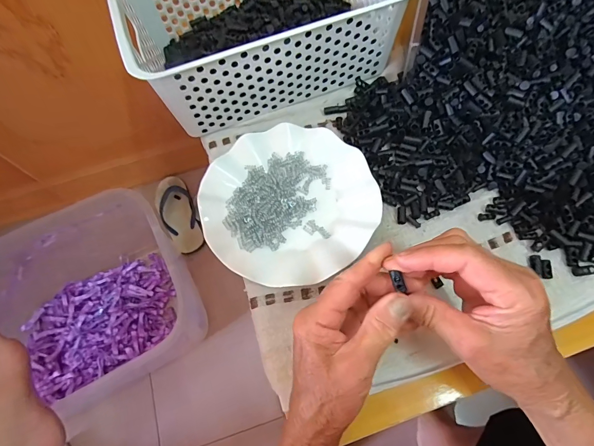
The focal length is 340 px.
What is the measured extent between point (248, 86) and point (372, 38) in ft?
0.486

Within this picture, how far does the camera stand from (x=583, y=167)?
333 mm

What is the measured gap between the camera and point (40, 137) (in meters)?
0.726

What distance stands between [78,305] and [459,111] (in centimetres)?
86.8

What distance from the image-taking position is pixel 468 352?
0.738 feet

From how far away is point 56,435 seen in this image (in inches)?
19.07

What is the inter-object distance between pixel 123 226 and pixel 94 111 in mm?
320

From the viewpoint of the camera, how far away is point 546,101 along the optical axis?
356 mm

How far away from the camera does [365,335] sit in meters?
0.232

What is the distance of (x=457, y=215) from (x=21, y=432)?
0.615 metres

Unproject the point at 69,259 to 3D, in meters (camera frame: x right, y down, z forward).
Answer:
(-0.611, 0.099, 0.903)

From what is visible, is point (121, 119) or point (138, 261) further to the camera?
point (138, 261)

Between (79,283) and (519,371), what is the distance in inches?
35.98

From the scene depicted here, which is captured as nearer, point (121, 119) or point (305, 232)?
point (305, 232)

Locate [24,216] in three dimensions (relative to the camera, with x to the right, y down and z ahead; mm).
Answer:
(-736, -17, 910)

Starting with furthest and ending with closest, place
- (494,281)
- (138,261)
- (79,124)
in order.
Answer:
(138,261) > (79,124) > (494,281)

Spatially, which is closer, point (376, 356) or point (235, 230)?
point (376, 356)

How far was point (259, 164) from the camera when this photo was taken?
39.4cm

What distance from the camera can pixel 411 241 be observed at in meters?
0.353

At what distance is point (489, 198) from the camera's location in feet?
1.193

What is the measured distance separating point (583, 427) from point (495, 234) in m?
0.179

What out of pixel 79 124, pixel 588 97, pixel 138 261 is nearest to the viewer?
pixel 588 97

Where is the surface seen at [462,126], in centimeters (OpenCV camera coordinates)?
(18.1, -10.5, 36.8)
